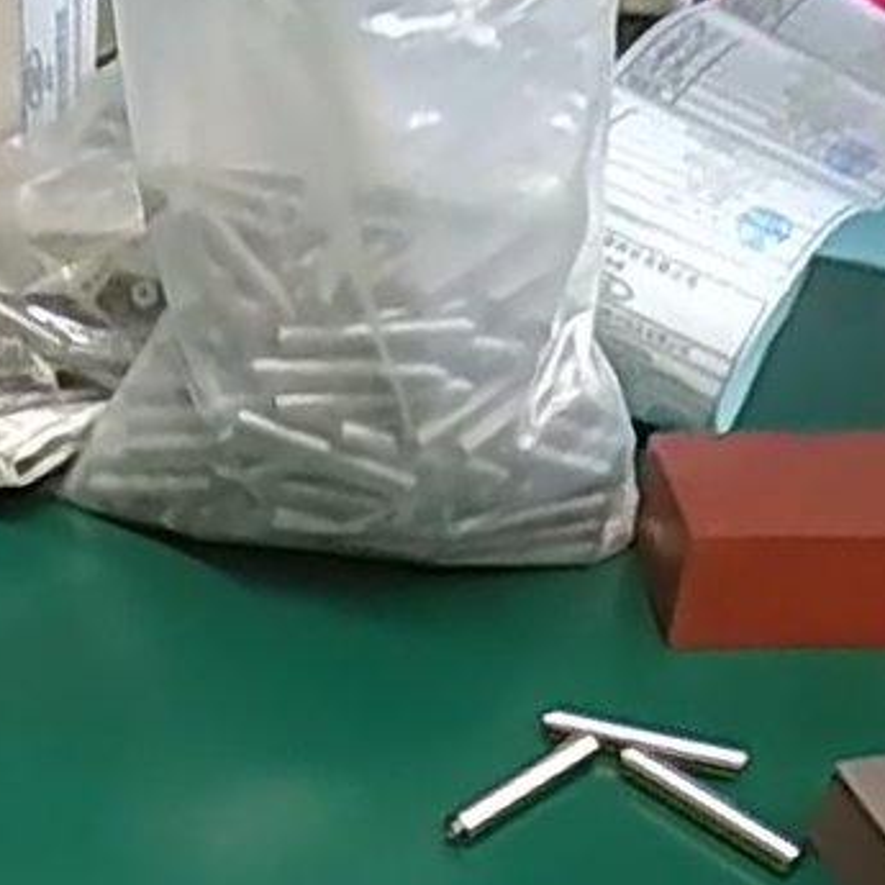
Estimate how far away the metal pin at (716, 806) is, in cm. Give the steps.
Edges: (618, 750), (795, 866)
Actual size ≈ 4.9 cm
Size in the image = √((795 - 618)² + (866 - 750)²) = 212 px
Focal length ≈ 1740 px
Depth = focal length × actual size / size in the image = 1740 × 4.9 / 212 = 40.2 cm
